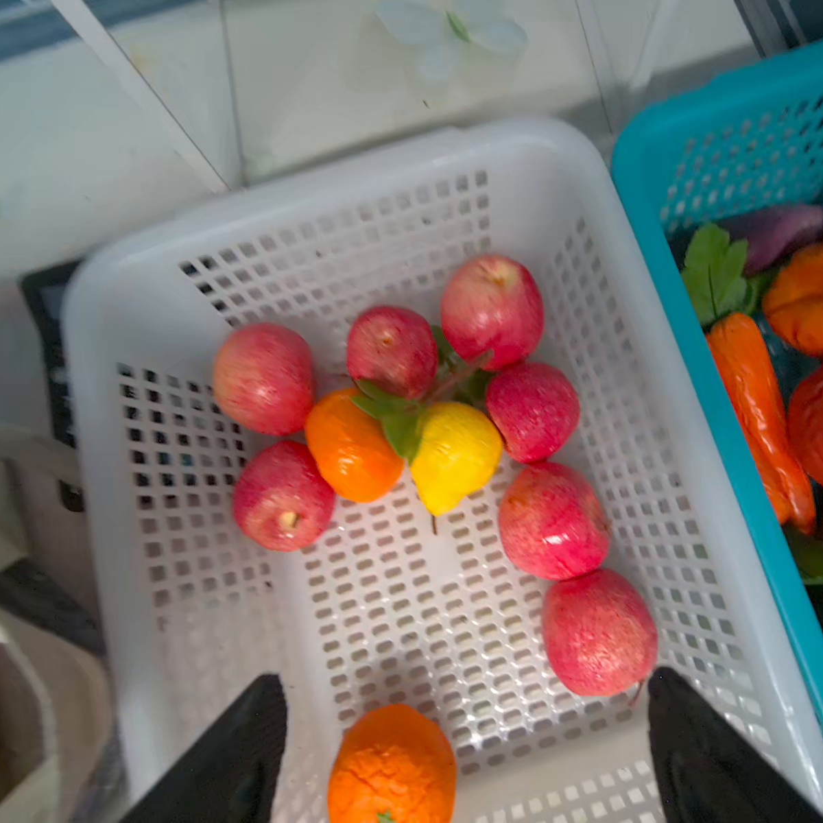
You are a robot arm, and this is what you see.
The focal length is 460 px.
- With pixel columns counted from the left edge, is the centre column minus the white basket seen at (288, 184)'s column negative or positive?
[A] negative
[B] positive
- [B] positive
- If the arm reached for the image centre instead of the white basket seen at (288, 184), which way would it need to shift to reach the white basket seen at (288, 184), right or left?
[A] left
[B] right
- [A] left
